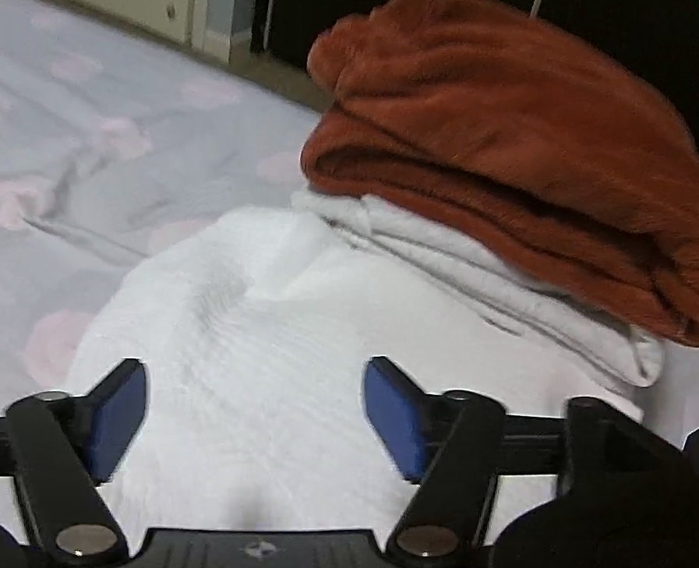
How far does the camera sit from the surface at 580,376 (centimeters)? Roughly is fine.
Around 35cm.
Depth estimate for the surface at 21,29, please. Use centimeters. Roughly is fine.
Around 69cm.
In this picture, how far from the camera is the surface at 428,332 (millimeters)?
Around 324mm.
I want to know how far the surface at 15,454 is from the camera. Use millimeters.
Around 75mm.
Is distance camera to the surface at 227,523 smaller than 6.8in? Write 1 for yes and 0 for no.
0
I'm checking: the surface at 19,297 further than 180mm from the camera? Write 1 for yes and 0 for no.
1
